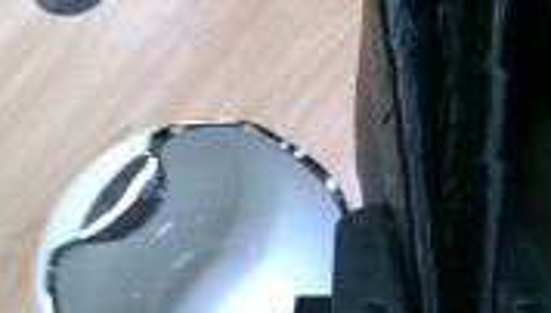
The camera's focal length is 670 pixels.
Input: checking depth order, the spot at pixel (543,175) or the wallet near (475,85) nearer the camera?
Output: The wallet near (475,85).
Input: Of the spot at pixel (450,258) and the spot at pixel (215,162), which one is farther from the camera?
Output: The spot at pixel (215,162).
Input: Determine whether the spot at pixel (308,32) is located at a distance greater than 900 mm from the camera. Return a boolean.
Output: False
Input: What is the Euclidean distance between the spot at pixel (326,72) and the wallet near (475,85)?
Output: Roughly 336 mm.
